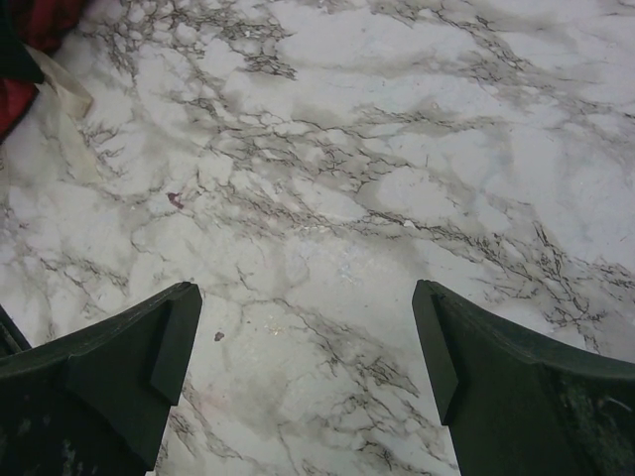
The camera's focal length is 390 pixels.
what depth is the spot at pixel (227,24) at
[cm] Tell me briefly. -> The spot at pixel (227,24) is at a depth of 43 cm.
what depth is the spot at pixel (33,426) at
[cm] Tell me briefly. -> The spot at pixel (33,426) is at a depth of 6 cm.
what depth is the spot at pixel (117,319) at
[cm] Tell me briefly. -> The spot at pixel (117,319) is at a depth of 10 cm.
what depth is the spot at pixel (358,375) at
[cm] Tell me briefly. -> The spot at pixel (358,375) is at a depth of 30 cm.
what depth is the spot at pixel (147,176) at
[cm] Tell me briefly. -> The spot at pixel (147,176) is at a depth of 41 cm.
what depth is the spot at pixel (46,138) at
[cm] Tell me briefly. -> The spot at pixel (46,138) is at a depth of 47 cm.
